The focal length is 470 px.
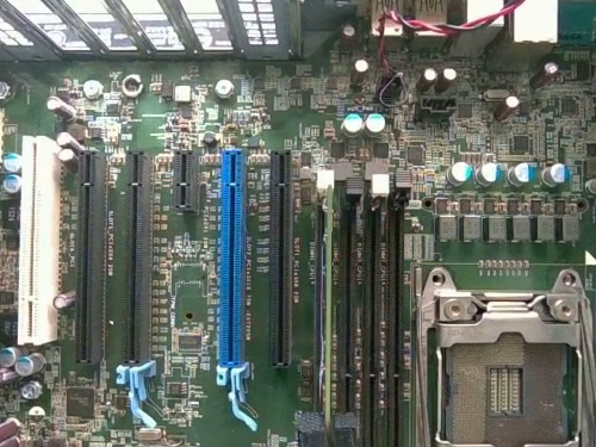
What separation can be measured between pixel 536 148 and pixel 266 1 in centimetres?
13.0

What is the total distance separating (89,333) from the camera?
0.20 meters

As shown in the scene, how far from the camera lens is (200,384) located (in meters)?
0.20

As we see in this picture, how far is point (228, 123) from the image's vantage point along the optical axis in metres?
0.21

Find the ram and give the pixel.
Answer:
[327,308]

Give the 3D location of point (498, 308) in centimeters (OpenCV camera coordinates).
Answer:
(8.5, 3.6, 19.6)

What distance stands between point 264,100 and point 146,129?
5.4cm

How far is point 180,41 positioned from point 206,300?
0.11 metres

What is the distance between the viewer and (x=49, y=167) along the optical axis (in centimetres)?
20.1

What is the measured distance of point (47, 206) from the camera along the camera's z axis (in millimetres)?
201

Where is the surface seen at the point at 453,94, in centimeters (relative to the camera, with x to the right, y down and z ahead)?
(6.9, -5.6, 20.9)

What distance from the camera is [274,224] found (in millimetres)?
202

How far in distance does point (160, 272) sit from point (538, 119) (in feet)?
0.59

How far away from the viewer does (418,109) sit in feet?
0.67

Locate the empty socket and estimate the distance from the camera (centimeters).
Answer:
[508, 378], 19.5 centimeters

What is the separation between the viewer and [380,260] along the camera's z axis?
0.662 feet

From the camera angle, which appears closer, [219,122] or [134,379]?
[134,379]
